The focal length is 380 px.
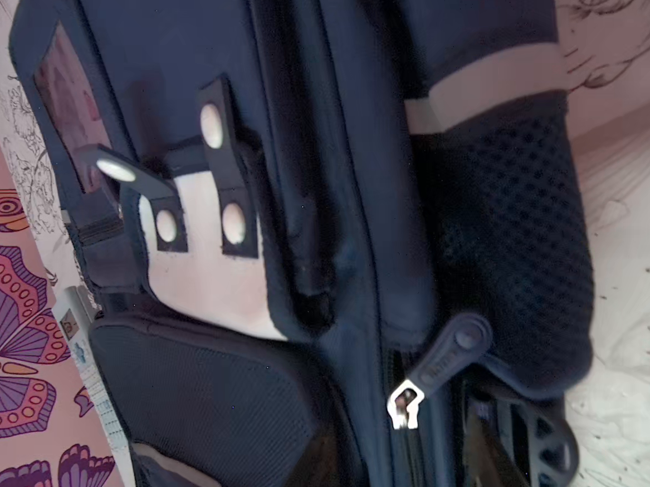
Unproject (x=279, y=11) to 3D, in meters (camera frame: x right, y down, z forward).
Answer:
(-0.012, -0.064, 0.113)

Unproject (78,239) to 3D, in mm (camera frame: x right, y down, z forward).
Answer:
(-172, -4, 313)

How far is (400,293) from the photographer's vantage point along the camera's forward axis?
0.359 feet

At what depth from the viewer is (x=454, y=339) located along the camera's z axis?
4.13 inches

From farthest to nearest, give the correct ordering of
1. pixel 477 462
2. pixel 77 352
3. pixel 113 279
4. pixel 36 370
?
pixel 36 370
pixel 77 352
pixel 113 279
pixel 477 462

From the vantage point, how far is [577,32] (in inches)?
4.38

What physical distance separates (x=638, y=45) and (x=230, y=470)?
24.2 centimetres

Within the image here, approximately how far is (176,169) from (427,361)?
128 millimetres

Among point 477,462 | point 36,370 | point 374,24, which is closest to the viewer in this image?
point 477,462

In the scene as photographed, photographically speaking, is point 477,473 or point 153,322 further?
point 153,322

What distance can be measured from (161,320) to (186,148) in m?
0.09

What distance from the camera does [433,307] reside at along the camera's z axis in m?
0.11

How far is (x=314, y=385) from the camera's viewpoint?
0.460 ft

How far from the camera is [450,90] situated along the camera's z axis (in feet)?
0.29

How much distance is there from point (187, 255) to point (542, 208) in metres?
0.15

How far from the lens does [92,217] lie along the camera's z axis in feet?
0.92

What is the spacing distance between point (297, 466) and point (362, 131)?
7.8cm

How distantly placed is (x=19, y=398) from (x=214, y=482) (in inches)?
22.78

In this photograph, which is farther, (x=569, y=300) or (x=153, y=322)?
(x=153, y=322)

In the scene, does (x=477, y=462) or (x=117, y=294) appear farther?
(x=117, y=294)

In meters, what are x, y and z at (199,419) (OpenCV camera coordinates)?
(-0.061, 0.084, 0.214)

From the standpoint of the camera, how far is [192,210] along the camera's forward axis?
0.17m

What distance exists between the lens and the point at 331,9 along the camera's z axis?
103mm
